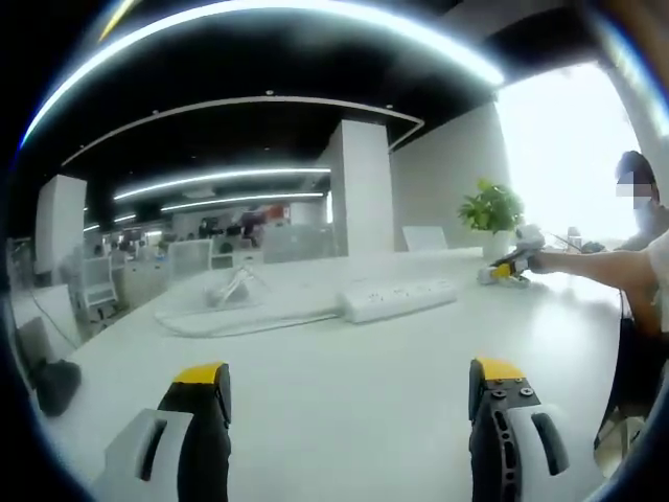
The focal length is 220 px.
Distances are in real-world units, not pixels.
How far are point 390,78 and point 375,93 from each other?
34.6 centimetres

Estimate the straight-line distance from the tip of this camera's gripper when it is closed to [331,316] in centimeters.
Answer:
19.7

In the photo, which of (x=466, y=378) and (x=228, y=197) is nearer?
(x=466, y=378)

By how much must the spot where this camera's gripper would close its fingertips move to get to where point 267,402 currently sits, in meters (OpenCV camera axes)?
(-0.057, 0.059, 0.017)

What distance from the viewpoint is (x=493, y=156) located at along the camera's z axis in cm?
180.8

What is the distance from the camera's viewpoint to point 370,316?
0.30 m

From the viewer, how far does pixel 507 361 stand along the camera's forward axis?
159 mm

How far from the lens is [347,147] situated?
2736 mm

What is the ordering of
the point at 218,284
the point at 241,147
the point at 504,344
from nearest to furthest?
the point at 504,344 < the point at 218,284 < the point at 241,147

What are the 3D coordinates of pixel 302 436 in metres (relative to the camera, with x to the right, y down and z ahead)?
(-0.027, 0.114, 0.110)

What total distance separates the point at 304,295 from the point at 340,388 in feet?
0.86

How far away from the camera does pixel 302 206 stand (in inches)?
170.00

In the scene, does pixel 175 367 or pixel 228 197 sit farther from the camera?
pixel 228 197

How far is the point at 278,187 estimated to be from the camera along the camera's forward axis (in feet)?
13.54

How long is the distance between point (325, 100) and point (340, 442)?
3220 mm

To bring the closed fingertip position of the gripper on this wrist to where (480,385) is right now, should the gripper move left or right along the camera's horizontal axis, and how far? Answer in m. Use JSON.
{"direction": "right", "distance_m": 0.064}

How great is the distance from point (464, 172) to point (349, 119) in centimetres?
181.8

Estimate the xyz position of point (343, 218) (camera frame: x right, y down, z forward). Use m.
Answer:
(-0.003, -0.584, 2.934)

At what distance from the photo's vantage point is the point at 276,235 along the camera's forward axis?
1.34 metres

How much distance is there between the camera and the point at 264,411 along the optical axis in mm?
131

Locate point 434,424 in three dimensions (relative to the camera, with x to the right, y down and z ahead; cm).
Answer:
(6.2, 11.0, 11.2)

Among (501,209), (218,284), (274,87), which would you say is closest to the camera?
(218,284)

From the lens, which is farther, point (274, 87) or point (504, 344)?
point (274, 87)

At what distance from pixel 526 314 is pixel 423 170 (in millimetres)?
3214

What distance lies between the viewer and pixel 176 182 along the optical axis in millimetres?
3301

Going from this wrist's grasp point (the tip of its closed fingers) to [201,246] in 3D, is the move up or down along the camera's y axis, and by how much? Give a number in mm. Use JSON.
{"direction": "up", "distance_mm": 182}

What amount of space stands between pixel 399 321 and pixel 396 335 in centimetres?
4.0
